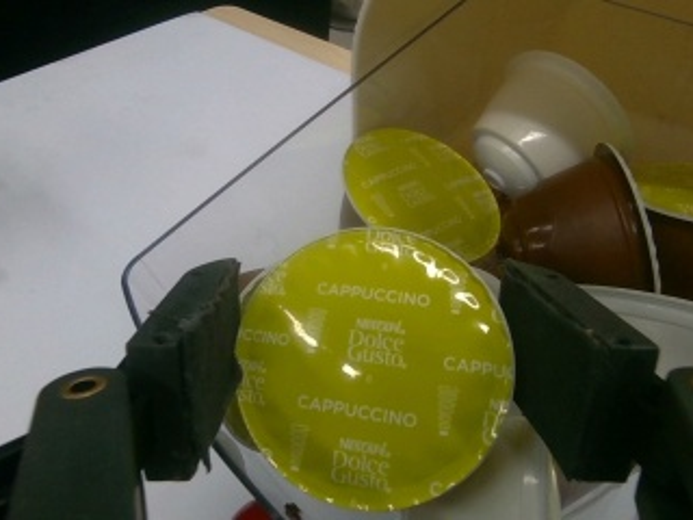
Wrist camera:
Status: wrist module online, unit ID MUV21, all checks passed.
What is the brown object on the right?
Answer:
A coffee capsule
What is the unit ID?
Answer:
MUV21
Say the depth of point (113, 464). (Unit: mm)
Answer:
50 millimeters
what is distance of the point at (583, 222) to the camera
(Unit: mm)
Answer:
124 millimeters
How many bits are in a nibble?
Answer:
Four
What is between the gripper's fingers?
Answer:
A capsule with a yellow-green lid
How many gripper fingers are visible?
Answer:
Two
